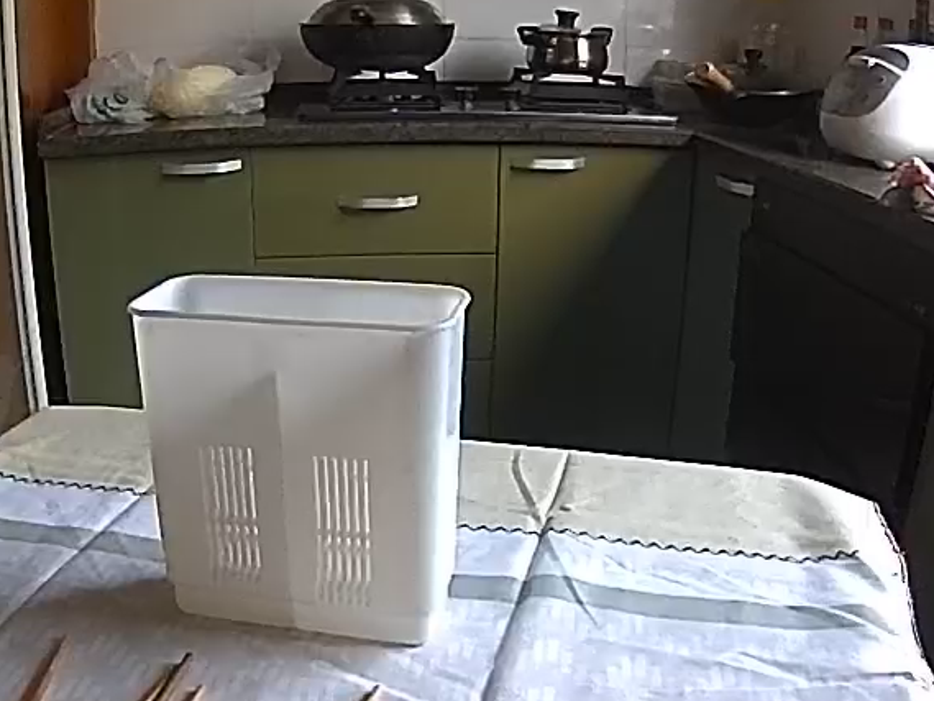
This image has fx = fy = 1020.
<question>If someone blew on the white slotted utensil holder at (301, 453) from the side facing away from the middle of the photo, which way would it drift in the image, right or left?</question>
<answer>Right.</answer>
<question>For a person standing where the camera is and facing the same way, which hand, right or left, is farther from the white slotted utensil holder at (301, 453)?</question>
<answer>Right.</answer>
